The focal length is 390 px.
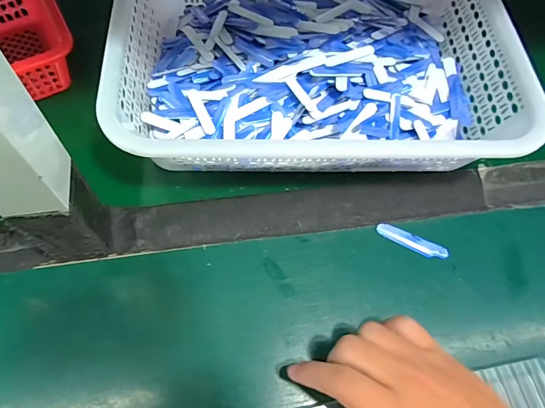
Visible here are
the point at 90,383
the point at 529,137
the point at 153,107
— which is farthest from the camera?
the point at 153,107

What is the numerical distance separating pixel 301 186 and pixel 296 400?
7.15 inches

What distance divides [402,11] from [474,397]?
1.225 feet

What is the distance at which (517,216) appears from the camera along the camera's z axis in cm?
37.4

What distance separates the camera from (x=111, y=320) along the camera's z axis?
29.6 centimetres

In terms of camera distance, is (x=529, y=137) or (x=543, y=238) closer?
(x=529, y=137)

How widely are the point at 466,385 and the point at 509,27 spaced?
30.9cm

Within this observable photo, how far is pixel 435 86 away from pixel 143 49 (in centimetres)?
29.4

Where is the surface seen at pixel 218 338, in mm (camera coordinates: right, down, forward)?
(-44, 106, 302)

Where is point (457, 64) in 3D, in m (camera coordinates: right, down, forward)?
(0.188, -0.144, 0.415)

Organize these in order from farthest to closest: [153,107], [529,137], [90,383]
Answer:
[153,107], [529,137], [90,383]

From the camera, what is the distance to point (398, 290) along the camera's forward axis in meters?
0.333

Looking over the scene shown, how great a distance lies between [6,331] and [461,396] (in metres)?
0.322

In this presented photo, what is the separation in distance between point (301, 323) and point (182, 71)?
26.7 cm

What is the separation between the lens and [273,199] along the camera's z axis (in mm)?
352

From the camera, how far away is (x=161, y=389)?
281 mm

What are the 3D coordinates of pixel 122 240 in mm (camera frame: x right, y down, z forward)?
(-129, 31, 319)

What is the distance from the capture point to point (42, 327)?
28.5cm

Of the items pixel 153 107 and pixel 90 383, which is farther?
pixel 153 107

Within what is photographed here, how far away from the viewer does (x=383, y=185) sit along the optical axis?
1.226 feet

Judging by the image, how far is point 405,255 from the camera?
346 mm

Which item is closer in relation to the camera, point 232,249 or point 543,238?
point 232,249

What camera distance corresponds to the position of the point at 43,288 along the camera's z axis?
296 mm
